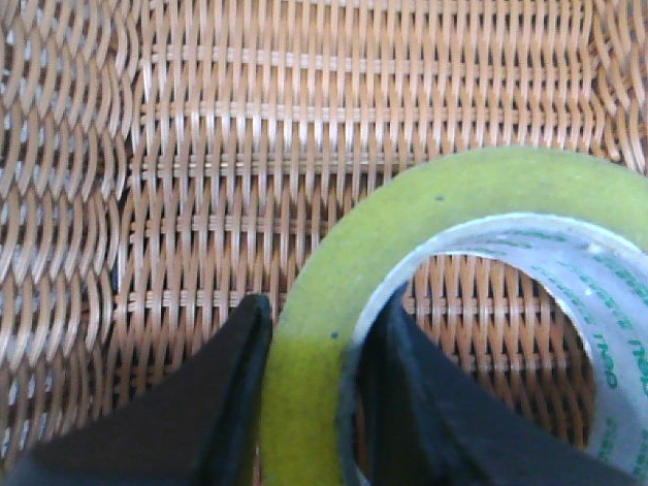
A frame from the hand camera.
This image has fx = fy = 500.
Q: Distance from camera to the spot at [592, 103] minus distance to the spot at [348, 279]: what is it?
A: ~0.082m.
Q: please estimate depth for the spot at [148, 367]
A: ~0.163m.
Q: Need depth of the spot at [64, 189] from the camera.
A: ~0.147m.
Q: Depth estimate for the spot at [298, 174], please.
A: ~0.178m.
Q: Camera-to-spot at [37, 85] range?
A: ~0.138m.
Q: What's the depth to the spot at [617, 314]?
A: ~0.143m.
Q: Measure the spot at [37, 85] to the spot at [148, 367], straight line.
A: ~0.089m.
